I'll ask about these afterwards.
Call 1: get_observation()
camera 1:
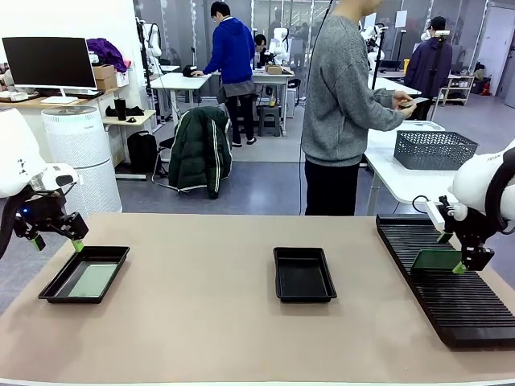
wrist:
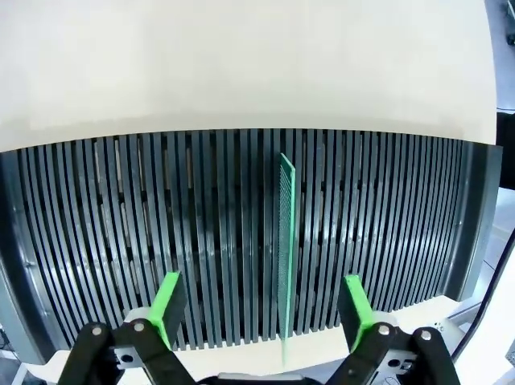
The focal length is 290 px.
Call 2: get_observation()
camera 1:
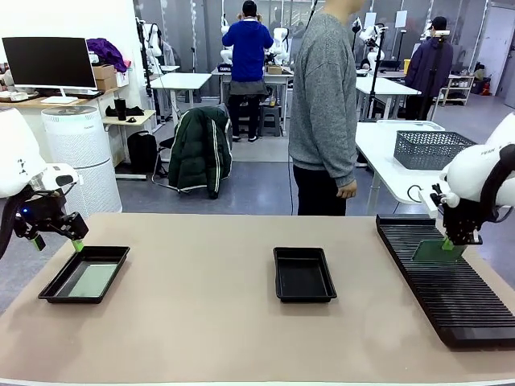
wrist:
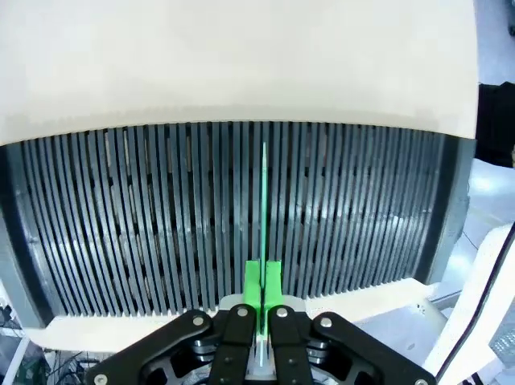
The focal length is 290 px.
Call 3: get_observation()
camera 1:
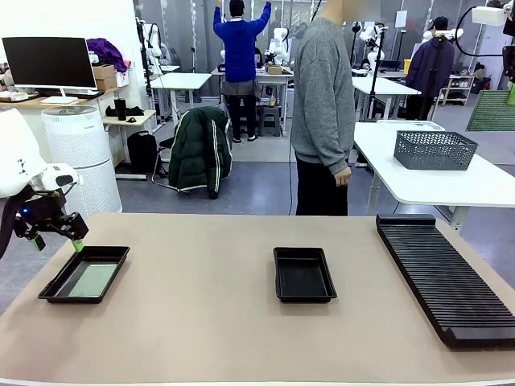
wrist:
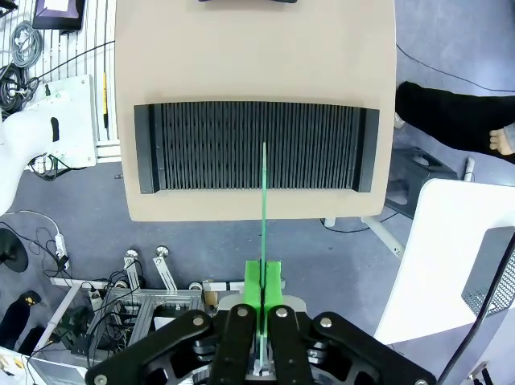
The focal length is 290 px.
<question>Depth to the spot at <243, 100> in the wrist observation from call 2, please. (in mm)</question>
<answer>230 mm</answer>
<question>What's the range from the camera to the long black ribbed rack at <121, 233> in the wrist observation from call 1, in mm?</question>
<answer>184 mm</answer>
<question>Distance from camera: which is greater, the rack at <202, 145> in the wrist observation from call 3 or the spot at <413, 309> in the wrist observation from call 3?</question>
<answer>the spot at <413, 309> in the wrist observation from call 3</answer>
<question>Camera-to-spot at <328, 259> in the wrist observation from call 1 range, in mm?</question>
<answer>231 mm</answer>
